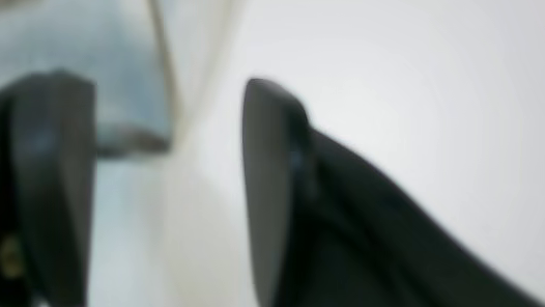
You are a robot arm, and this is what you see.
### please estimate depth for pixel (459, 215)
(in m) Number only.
0.18

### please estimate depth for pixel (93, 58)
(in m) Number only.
0.13

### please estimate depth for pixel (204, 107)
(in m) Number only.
0.14

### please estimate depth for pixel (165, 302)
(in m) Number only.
0.15

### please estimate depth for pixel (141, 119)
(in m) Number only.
0.14

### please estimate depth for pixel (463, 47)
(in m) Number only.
0.17

